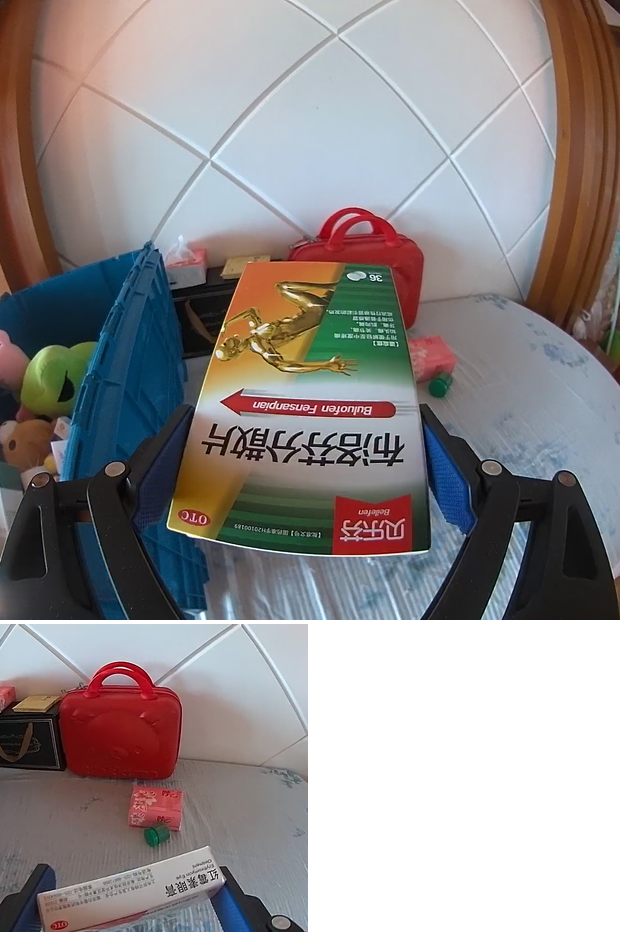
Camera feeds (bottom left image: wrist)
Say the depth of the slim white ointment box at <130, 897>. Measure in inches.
3.4 inches from the camera.
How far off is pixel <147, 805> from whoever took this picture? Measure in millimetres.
About 584 millimetres from the camera.
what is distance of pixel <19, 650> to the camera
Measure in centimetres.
Roughly 63.9 centimetres from the viewpoint.
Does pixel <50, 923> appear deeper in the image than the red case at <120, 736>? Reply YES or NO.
NO.
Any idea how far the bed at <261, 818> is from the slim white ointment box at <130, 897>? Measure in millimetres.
~632 millimetres
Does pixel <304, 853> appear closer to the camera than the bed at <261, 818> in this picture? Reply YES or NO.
YES.
